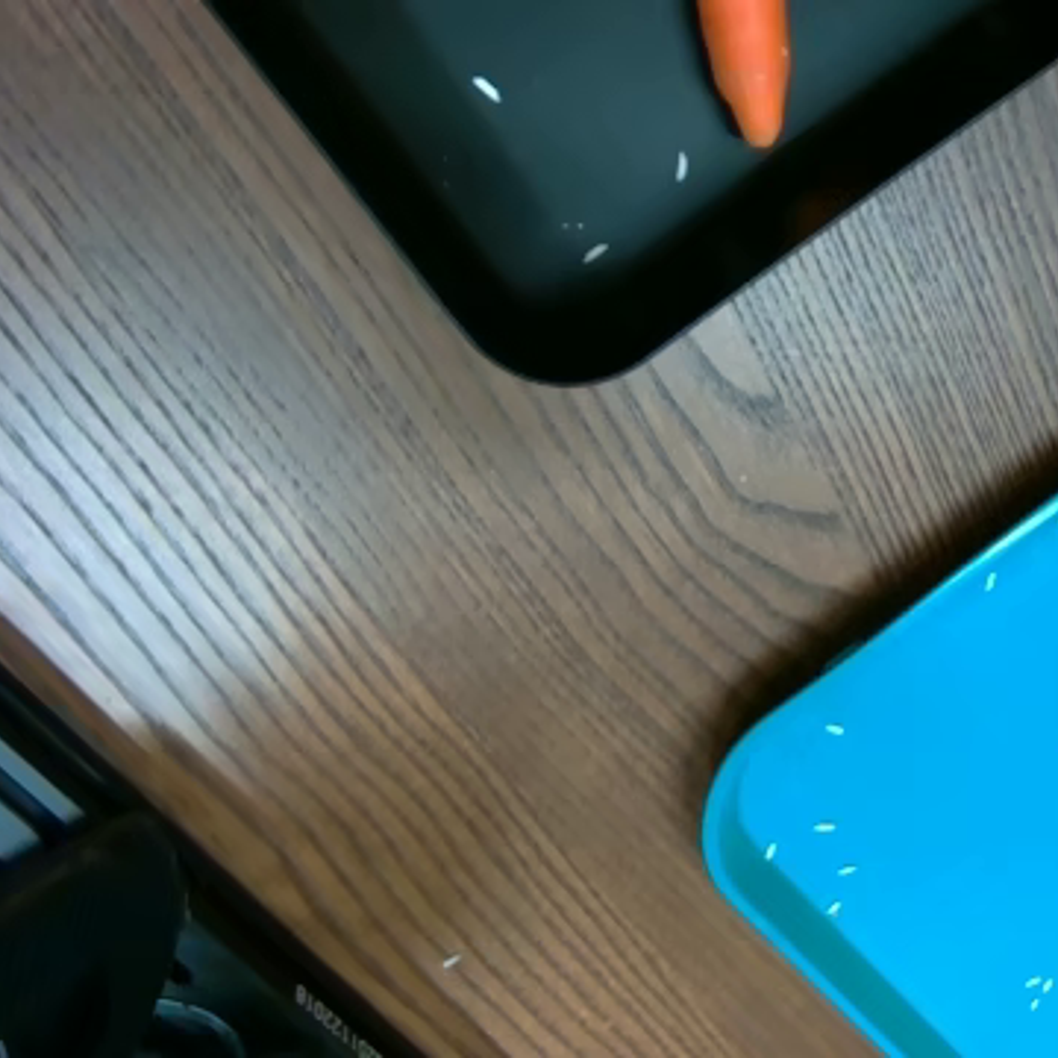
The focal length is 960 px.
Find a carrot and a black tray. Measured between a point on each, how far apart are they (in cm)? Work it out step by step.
Carrot: pixel (745, 42), depth ≈ 19.1 cm
Black tray: pixel (518, 180), depth ≈ 21.1 cm
Offset in the image plane ≈ 5.2 cm
Depth offset = 21.1 - 19.1 = 2.0 cm
Distance = √(offset in the image plane² + depth offset²) = √(5.2² + 2.0²) = 5.6 cm
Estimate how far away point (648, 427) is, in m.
0.242
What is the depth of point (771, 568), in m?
0.263
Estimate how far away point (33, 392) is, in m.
0.217
